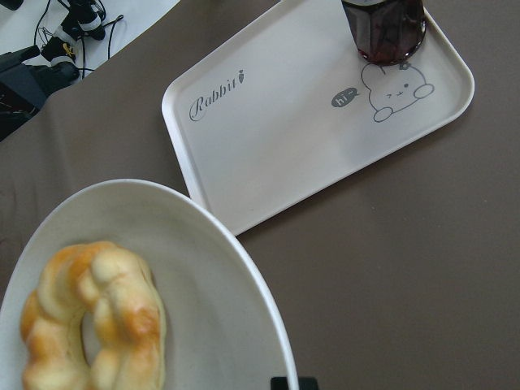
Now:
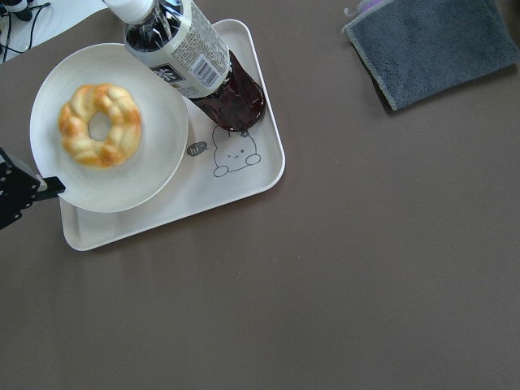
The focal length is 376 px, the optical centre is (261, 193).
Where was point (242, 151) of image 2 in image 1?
[406, 85]
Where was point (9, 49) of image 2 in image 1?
[86, 70]
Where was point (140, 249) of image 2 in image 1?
[295, 225]
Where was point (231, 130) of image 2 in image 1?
[386, 65]
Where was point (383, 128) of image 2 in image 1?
out of view
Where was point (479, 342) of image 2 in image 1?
out of view
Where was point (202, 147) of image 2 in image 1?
[351, 94]
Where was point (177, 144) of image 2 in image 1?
[319, 97]
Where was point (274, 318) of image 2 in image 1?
[504, 273]
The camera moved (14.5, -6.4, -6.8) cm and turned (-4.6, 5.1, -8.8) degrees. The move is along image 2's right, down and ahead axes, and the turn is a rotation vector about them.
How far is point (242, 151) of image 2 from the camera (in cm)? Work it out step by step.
Match in image 1: (406, 85)
Lens distortion: small
With the camera's turn undone = (406, 85) rotated by (4.6, -5.1, 8.8) degrees = (389, 77)
Parallax in x = 389 - 242 = 147 px
Pixels from centre = 389 - 261 = 128 px
Depth = (focal length * move right - pixels from centre * move ahead) / parallax = (376 * 14.5 - 128 * (-6.8)) / 147 = (5452 - (-870.4)) / 147 = 6322.4 / 147 = 43.0 cm
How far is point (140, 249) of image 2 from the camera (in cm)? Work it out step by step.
Match in image 1: (295, 225)
Lens distortion: small
With the camera's turn undone = (295, 225) rotated by (4.6, -5.1, 8.8) degrees = (259, 197)
Parallax in x = 259 - 140 = 119 px
Pixels from centre = 259 - 261 = -2 px
Depth = (focal length * move right - pixels from centre * move ahead) / parallax = (376 * 14.5 - (-2) * (-6.8)) / 119 = (5452 - 13.6) / 119 = 5438.4 / 119 = 45.7 cm
